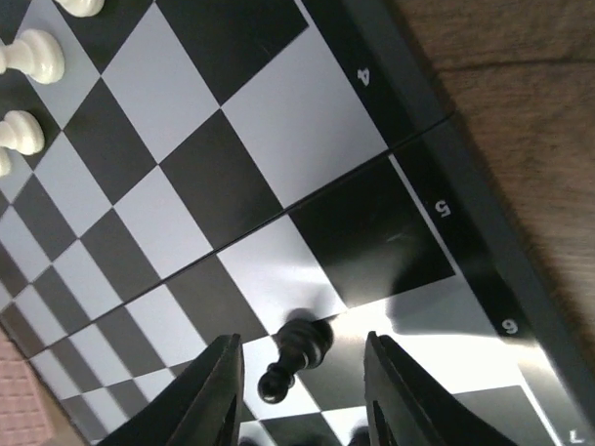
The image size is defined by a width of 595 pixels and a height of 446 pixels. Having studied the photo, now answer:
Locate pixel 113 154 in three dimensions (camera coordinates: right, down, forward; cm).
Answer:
(-6.1, -2.3, 12.5)

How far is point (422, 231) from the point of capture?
0.09m

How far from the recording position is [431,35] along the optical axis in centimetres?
8.6

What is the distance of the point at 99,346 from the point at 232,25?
16.2 centimetres

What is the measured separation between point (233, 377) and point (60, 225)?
0.12m

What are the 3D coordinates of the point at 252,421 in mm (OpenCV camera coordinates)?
(-17, 77, 147)

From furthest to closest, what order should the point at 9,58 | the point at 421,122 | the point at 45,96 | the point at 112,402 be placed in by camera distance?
the point at 112,402 → the point at 45,96 → the point at 9,58 → the point at 421,122

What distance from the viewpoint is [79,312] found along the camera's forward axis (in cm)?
17.8

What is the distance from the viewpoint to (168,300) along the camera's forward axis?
0.14 metres

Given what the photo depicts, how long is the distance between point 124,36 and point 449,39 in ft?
0.28

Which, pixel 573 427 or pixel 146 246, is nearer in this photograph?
pixel 573 427

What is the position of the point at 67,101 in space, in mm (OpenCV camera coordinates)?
(-77, -41, 126)

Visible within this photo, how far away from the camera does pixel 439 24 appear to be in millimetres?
85

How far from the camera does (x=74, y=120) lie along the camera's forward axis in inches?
5.02

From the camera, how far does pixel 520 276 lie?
0.270 feet

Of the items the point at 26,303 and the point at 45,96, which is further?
the point at 26,303

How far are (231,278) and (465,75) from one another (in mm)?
87

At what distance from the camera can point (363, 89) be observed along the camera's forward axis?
82mm

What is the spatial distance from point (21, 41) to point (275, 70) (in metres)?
0.08

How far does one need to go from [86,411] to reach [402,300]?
215 millimetres

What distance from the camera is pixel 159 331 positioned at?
153 millimetres

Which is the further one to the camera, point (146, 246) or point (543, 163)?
point (146, 246)

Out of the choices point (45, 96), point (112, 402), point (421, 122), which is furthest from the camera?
point (112, 402)
